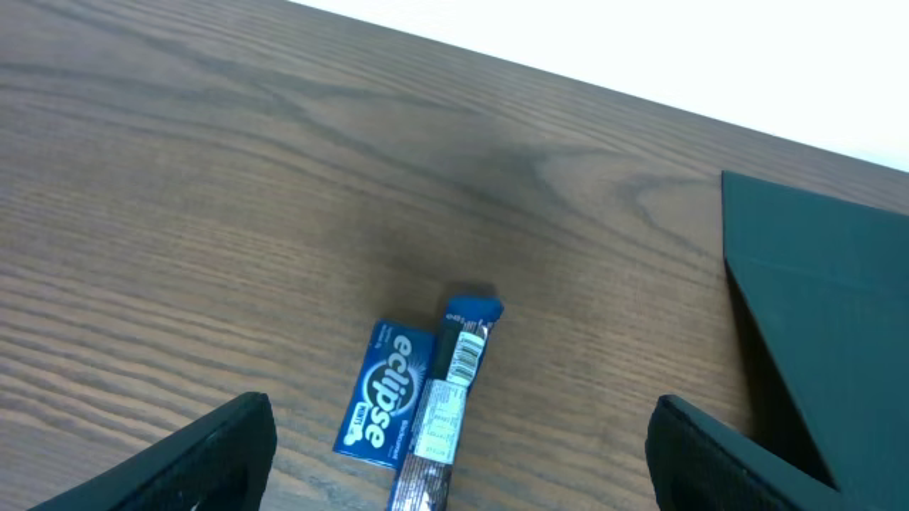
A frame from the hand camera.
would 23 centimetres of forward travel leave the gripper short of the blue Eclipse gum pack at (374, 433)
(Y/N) N.
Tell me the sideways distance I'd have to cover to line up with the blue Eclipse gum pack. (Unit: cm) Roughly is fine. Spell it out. Left five centimetres.
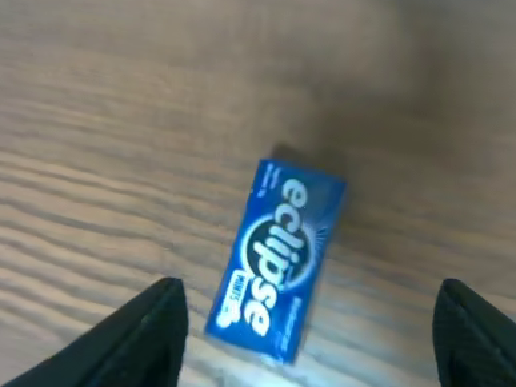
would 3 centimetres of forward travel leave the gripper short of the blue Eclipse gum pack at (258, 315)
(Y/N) Y.
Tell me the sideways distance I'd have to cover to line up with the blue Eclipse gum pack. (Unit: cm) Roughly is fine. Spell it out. Left two centimetres.
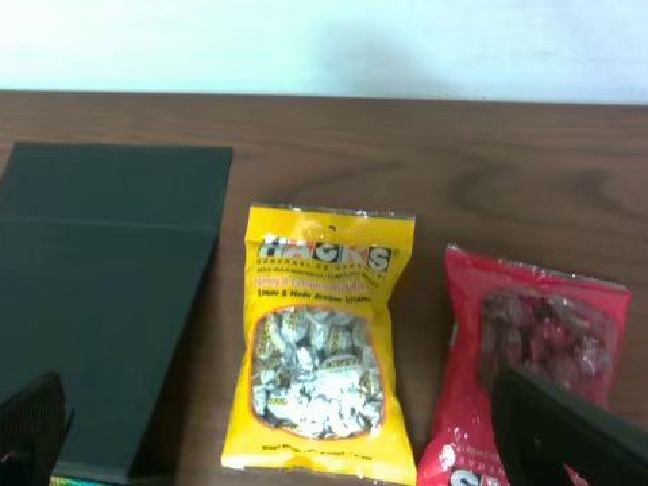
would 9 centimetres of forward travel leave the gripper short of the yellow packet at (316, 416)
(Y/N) Y.
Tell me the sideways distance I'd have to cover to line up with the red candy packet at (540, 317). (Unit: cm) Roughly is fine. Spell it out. Right sixteen centimetres.
